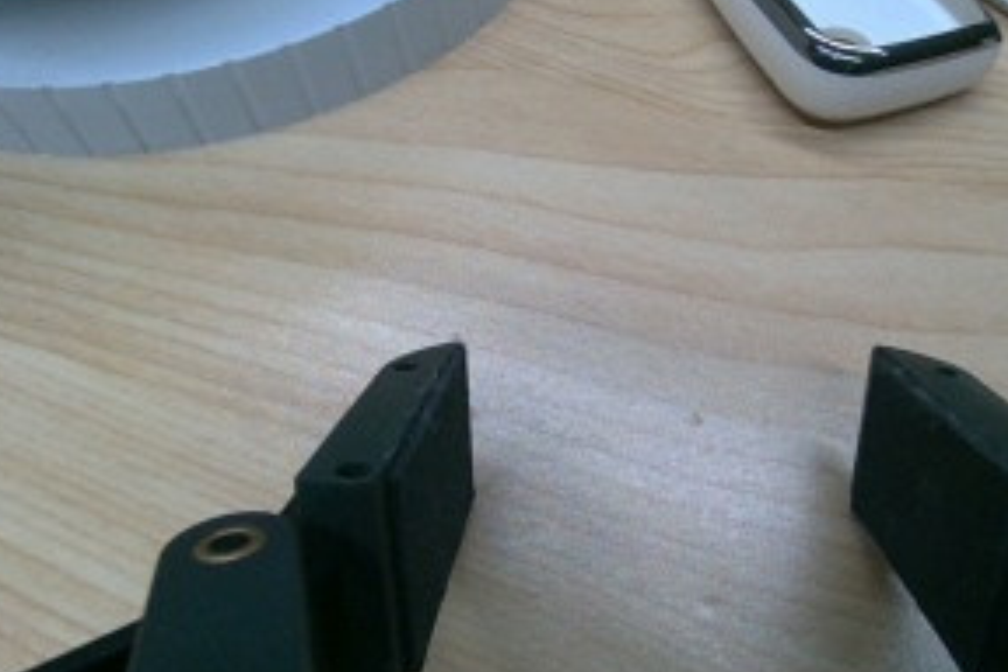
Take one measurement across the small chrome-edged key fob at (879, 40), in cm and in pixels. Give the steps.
Physical size ≈ 4.6 cm
Edges: (740, 40), (999, 40)
Apparent size = 999 − 740 = 259 px
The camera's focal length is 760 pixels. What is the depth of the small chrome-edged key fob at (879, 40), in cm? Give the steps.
Depth = focal length × physical size ÷ apparent size = 760 × 4.6 ÷ 259 = 13.5 cm
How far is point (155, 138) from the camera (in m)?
0.137
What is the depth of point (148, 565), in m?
0.103
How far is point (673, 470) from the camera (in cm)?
11.0
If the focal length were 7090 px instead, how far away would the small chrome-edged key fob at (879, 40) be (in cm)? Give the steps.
Depth = focal length × physical size ÷ apparent size = 7090 × 4.6 ÷ 259 = 125.9 cm
